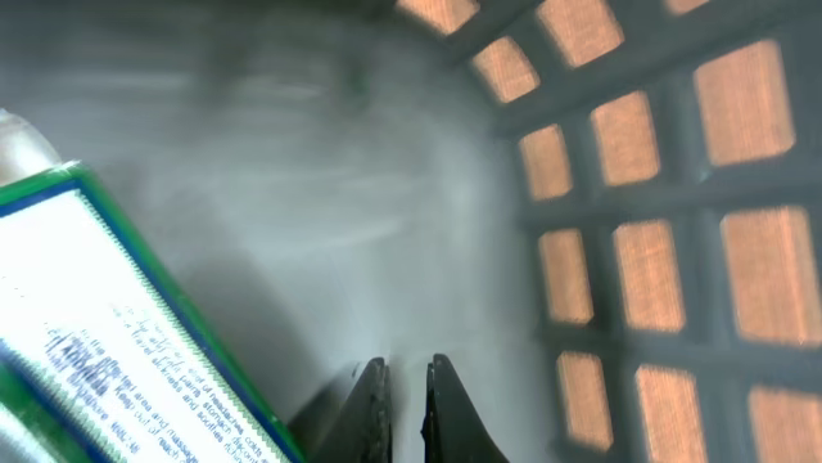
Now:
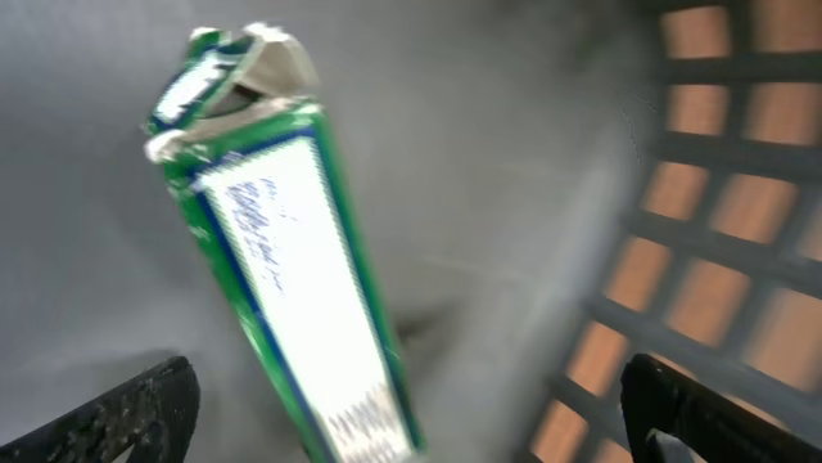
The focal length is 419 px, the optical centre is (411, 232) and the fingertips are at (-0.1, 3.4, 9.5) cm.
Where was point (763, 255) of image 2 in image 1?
[671, 188]
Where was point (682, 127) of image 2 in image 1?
[507, 95]
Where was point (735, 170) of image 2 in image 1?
[586, 108]
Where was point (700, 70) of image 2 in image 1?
[475, 34]
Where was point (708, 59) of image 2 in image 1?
[470, 22]
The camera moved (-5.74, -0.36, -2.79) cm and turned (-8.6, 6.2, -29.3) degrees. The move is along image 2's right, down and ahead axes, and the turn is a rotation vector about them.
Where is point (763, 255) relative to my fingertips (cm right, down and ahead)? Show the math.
In image 1: (671, 188)
Lens distortion: small
Without the rotation = (671, 188) rotated by (8.6, -6.2, 29.3) degrees = (619, 247)
Shift in x = 619 - 763 = -144 px
Pixels from centre = 619 - 411 = 208 px
Depth = (focal length * move right - pixels from centre * move ahead) / shift = (419 * (-5.74) - 208 * (-2.79)) / (-144) = (-2405.06 - (-580.32)) / (-144) = -1824.74 / (-144) = 12.7 cm
Right of the camera = (x - centre x) * depth / focal length = (763 - 411) * 12.7 / 419 = 10.7 cm
Down from the camera = (y - centre y) * depth / focal length = (255 - 232) * 12.7 / 419 = 0.7 cm
From the fingertips = (right, down, depth) - fingertips = (10.7, 0.7, 12.7) - (-0.1, 3.4, 9.5) = (10.8, -2.7, 3.2) cm
If I closed now, would that point be between the fingertips? no
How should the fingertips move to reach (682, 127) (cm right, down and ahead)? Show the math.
In image 1: (507, 95)
Lens distortion: small
Without the rotation = (507, 95) rotated by (8.6, -6.2, 29.3) degrees = (537, 86)
Shift in x = 537 - 682 = -145 px
Pixels from centre = 537 - 411 = 126 px
Depth = (focal length * move right - pixels from centre * move ahead) / shift = (419 * (-5.74) - 126 * (-2.79)) / (-145) = (-2405.06 - (-351.54)) / (-145) = -2053.52 / (-145) = 14.2 cm
Right of the camera = (x - centre x) * depth / focal length = (682 - 411) * 14.2 / 419 = 9.2 cm
Down from the camera = (y - centre y) * depth / focal length = (127 - 232) * 14.2 / 419 = -3.6 cm
From the fingertips = (right, down, depth) - fingertips = (9.2, -3.6, 14.2) - (-0.1, 3.4, 9.5) = (9.3, -7.0, 4.7) cm
If I closed now, would that point be between the fingertips? no
